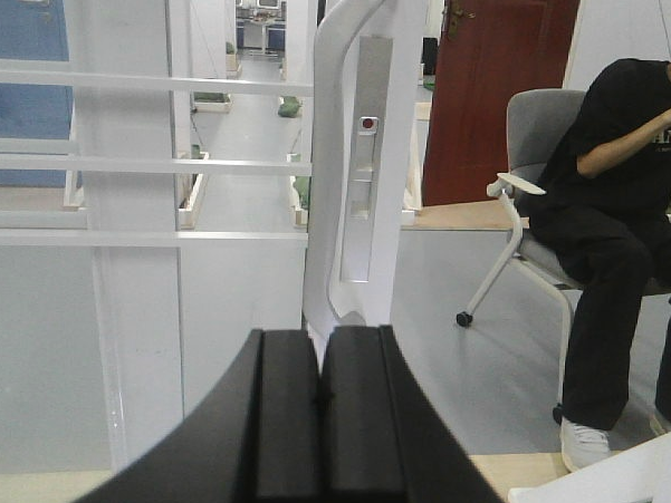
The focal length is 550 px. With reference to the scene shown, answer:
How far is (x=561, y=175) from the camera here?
167.5 centimetres

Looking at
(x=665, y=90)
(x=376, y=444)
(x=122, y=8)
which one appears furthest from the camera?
(x=665, y=90)

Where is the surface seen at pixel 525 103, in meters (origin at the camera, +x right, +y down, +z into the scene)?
(0.594, -0.467, 1.732)

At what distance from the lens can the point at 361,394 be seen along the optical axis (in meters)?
0.09

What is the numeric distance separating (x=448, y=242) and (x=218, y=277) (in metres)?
2.31

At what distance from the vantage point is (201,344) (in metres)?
0.55

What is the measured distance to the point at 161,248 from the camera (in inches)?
20.10

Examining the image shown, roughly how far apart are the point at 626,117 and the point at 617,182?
190mm

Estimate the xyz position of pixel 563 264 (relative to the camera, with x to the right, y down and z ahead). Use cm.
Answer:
(61.1, 3.5, 151.0)

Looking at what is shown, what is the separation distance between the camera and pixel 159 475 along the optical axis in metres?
0.07

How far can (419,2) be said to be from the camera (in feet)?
1.34

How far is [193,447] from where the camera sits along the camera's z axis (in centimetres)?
7.9

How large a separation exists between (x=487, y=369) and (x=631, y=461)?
33.64 inches

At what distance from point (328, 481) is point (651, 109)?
1716 mm

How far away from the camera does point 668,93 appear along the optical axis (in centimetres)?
148.5

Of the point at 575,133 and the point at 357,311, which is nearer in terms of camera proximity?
the point at 357,311

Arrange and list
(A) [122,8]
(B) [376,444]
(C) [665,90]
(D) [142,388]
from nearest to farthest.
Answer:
1. (B) [376,444]
2. (A) [122,8]
3. (D) [142,388]
4. (C) [665,90]

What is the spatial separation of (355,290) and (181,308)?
0.559 ft

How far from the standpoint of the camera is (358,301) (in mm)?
516

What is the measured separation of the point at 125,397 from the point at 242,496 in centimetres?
55.3

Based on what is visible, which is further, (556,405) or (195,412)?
(556,405)

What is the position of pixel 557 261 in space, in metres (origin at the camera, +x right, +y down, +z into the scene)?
(0.611, 0.027, 1.547)

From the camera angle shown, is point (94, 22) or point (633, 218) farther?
point (633, 218)
